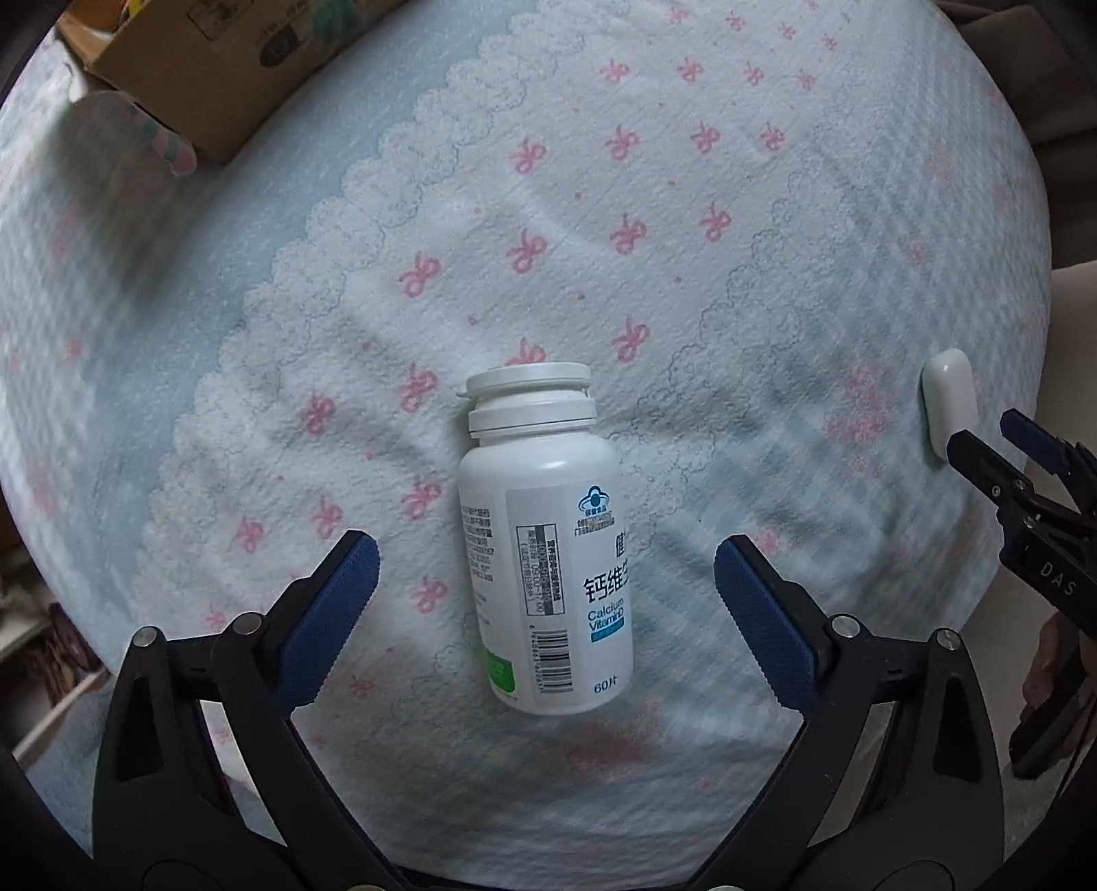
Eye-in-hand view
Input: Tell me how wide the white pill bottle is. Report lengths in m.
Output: About 0.045 meters.
